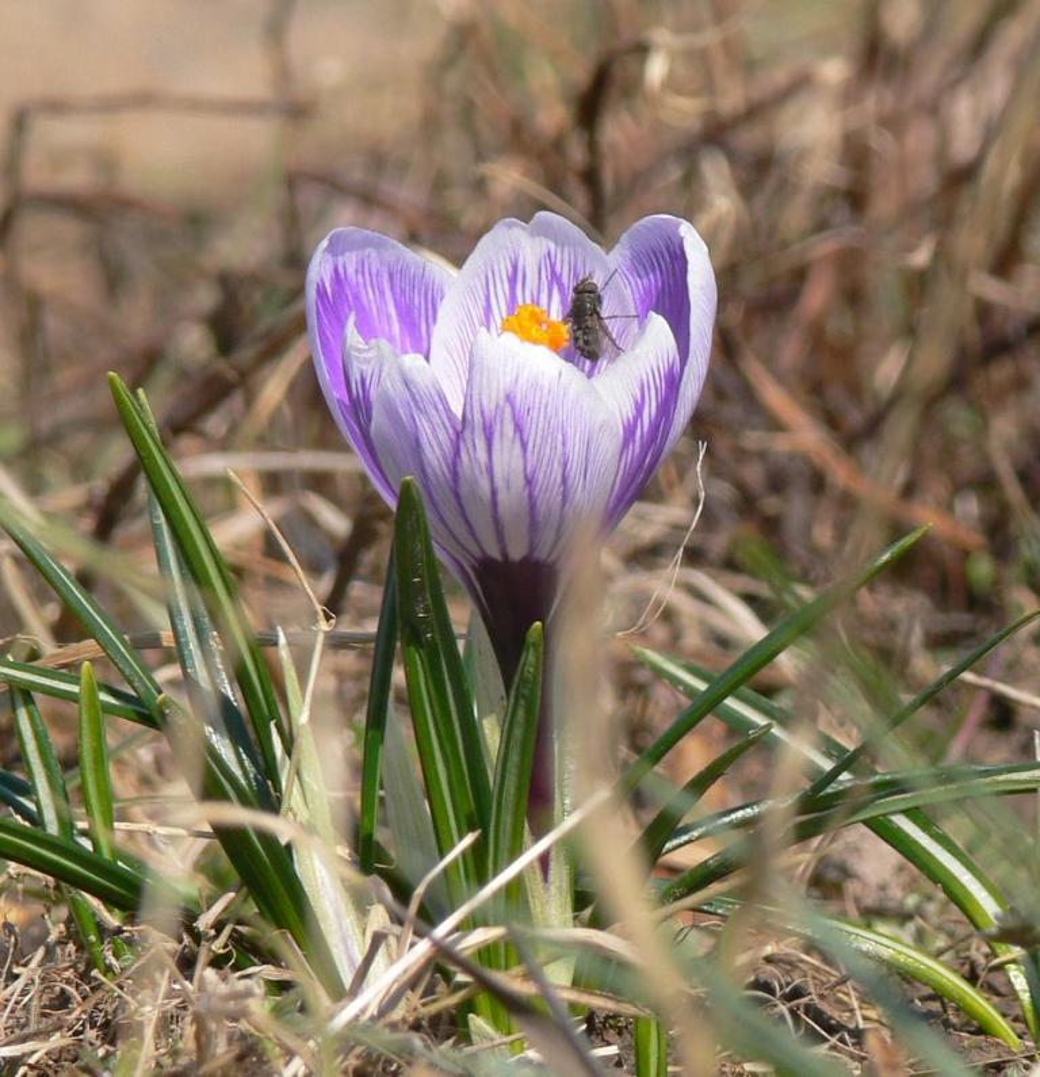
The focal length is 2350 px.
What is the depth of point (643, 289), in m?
0.255
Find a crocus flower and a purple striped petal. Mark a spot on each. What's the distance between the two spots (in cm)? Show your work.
Crocus flower: pixel (511, 388), depth ≈ 22.7 cm
Purple striped petal: pixel (658, 348), depth ≈ 23.4 cm
Difference across the image ≈ 1.5 cm
Depth difference = 23.4 − 22.7 = 0.7 cm
Straight-line distance = √(difference across the image² + depth difference²) = √(1.5² + 0.7²) = 1.7 cm
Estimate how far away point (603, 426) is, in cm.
23.1
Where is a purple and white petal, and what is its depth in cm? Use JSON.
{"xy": [366, 323], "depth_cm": 25.2}
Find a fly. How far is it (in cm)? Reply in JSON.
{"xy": [589, 319], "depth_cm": 25.3}
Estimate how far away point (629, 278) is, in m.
0.257
